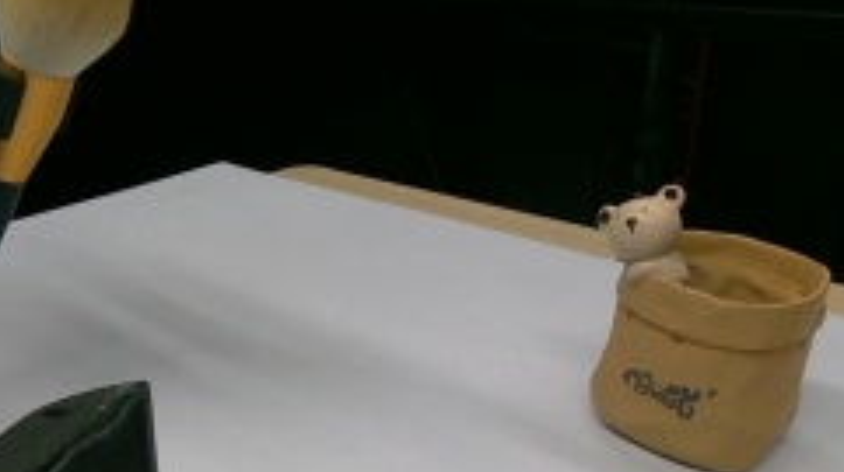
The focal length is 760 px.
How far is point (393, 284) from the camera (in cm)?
47.3
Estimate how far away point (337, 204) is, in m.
0.611
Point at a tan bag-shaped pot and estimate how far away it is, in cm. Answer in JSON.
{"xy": [695, 379], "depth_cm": 28.7}
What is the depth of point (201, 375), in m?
0.379
